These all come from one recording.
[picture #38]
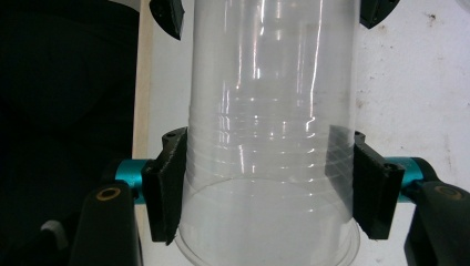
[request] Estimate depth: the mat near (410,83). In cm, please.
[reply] 21.6 centimeters
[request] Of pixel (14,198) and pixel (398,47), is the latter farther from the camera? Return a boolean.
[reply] False
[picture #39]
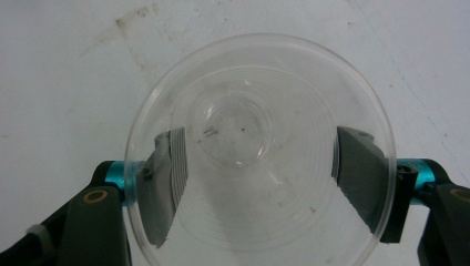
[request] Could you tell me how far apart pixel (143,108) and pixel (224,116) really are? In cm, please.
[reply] 5.3 centimeters
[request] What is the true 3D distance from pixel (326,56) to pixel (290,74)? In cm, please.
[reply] 3.0 centimeters
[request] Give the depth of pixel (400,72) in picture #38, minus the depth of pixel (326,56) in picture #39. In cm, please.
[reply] 5.0 centimeters
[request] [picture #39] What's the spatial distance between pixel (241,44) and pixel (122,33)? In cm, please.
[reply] 8.2 centimeters
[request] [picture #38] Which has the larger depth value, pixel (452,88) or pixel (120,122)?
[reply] Pixel (120,122)
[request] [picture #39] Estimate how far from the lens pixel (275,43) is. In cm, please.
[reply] 16.6 centimeters
